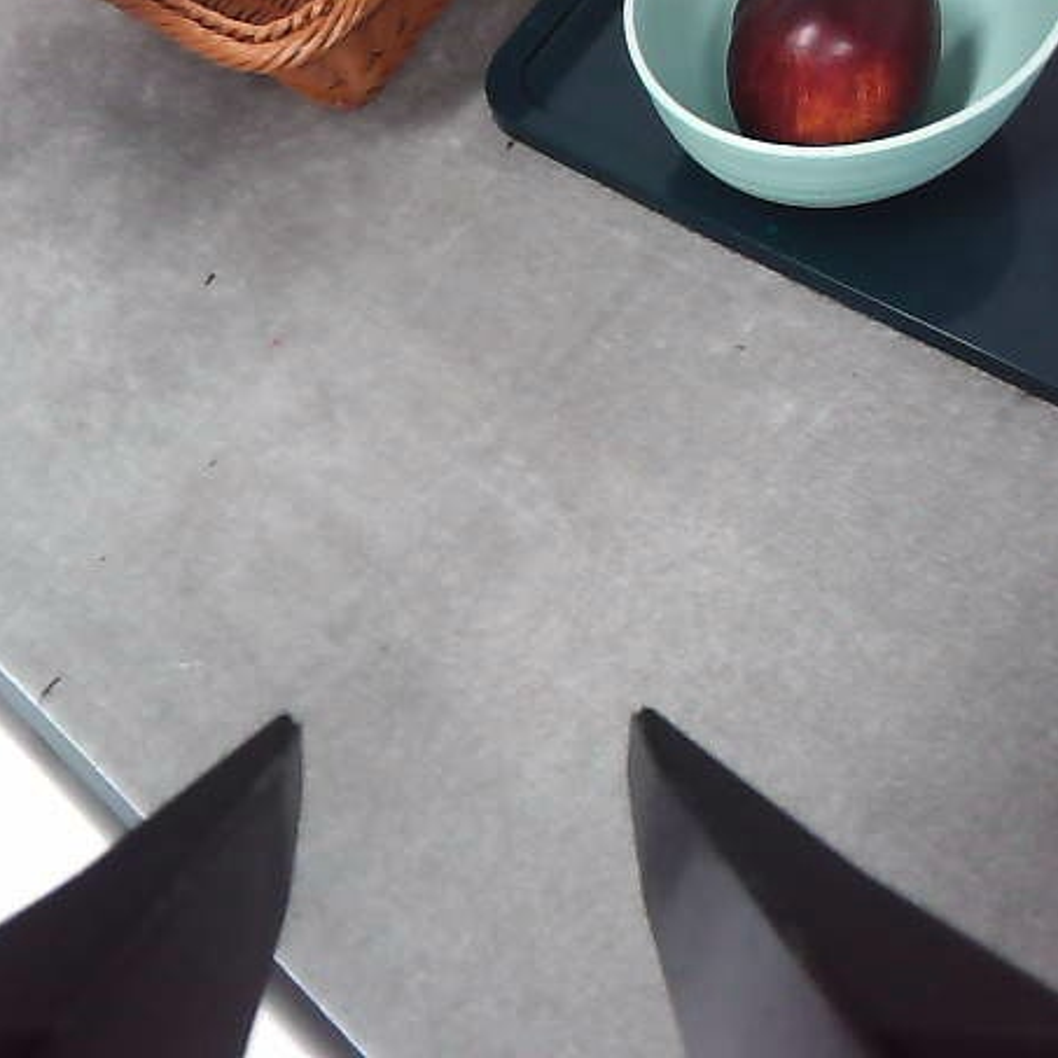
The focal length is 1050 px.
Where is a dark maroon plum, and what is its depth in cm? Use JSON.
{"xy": [834, 38], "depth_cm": 28.9}
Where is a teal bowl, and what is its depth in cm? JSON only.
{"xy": [853, 159], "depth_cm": 27.9}
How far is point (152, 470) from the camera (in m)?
0.37
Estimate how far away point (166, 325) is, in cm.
39.5
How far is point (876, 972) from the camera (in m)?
0.07
